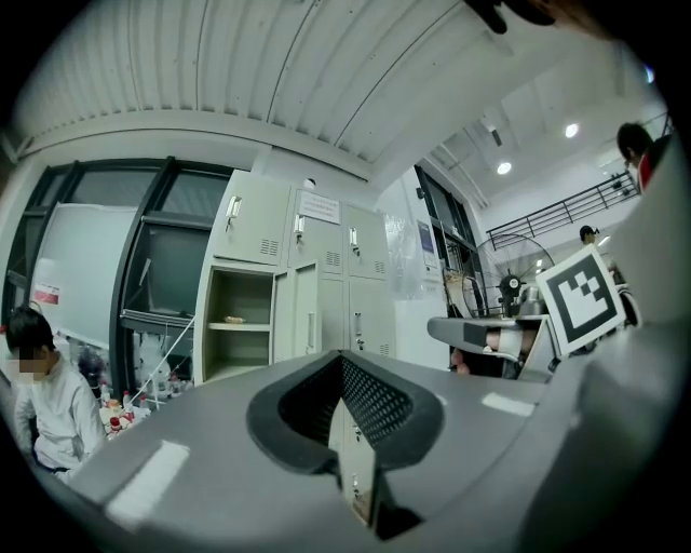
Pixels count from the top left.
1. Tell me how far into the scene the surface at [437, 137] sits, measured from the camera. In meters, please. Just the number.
1.08
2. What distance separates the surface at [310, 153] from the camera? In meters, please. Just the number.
1.39
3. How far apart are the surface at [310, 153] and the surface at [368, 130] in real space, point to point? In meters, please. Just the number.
0.64
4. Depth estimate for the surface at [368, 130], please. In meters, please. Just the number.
1.32
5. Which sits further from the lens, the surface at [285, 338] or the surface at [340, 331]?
surface at [340, 331]
